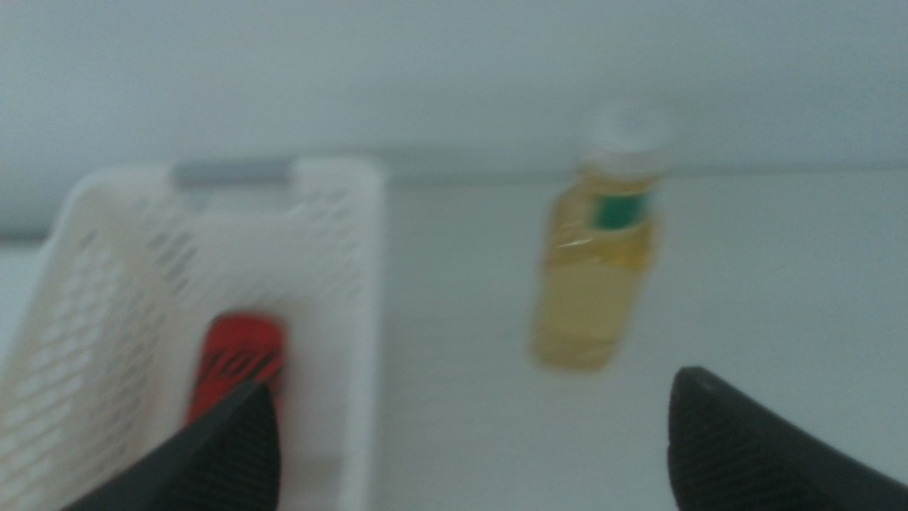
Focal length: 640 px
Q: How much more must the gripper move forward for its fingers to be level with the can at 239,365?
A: Around 27.5 centimetres to go.
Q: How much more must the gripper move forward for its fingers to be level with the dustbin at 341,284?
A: Around 32.6 centimetres to go.
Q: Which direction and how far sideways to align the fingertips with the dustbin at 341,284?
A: Probably 8.5 centimetres to the left.
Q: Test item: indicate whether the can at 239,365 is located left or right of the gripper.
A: It's left for the can at 239,365.
